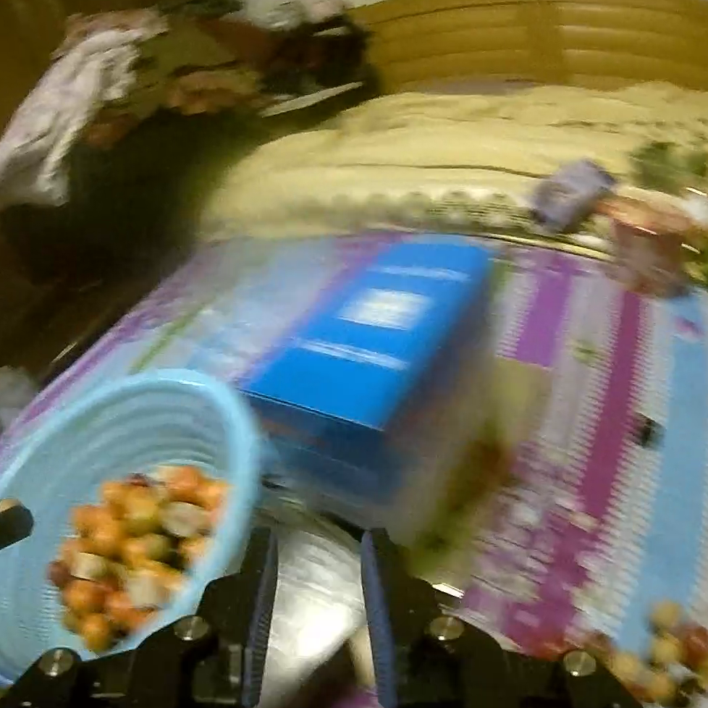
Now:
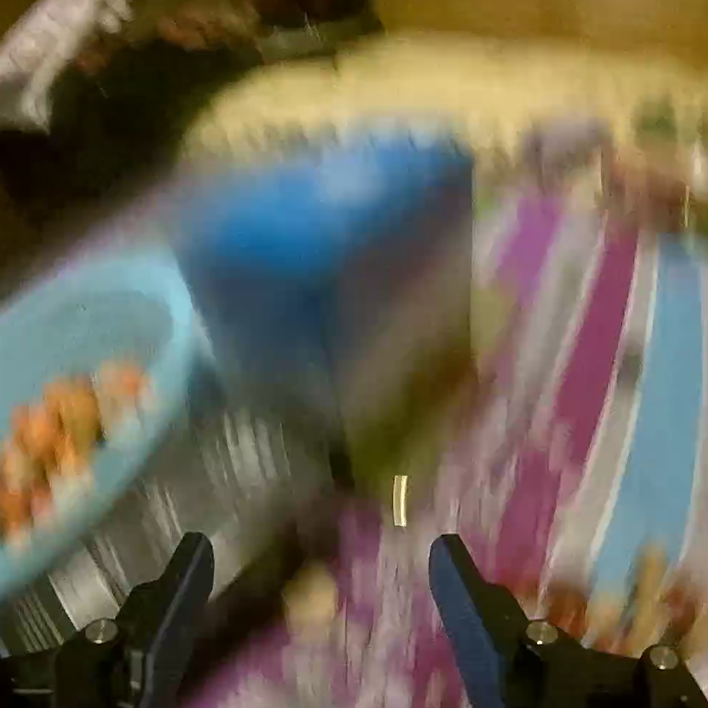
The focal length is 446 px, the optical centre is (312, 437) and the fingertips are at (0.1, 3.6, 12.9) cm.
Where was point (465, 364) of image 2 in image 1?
[493, 448]
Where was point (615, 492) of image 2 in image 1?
[636, 556]
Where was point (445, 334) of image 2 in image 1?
[474, 423]
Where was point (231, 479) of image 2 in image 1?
[300, 581]
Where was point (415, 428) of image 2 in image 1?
[454, 519]
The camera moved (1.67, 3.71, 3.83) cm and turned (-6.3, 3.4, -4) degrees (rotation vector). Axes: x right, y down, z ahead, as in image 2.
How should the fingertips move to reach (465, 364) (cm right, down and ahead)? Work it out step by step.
Match in image 1: (493, 448)
Lens distortion: too large to triangulate
Depth ≈ 29.5 cm
Right of the camera ≈ 10.6 cm
Down from the camera ≈ -5.1 cm
From the fingertips = (right, down, depth) - fingertips = (10.6, -5.1, 29.5) - (0.1, 3.6, 12.9) = (10.5, -8.7, 16.6) cm
Would the fingertips close on that exact spot? no
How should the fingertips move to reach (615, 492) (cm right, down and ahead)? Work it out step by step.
Match in image 1: (636, 556)
Lens distortion: too large to triangulate
Depth ≈ 24.0 cm
Right of the camera ≈ 19.7 cm
Down from the camera ≈ 3.6 cm
From the fingertips = (right, down, depth) - fingertips = (19.7, 3.6, 24.0) - (0.1, 3.6, 12.9) = (19.6, 0.0, 11.1) cm
Would the fingertips close on that exact spot? no
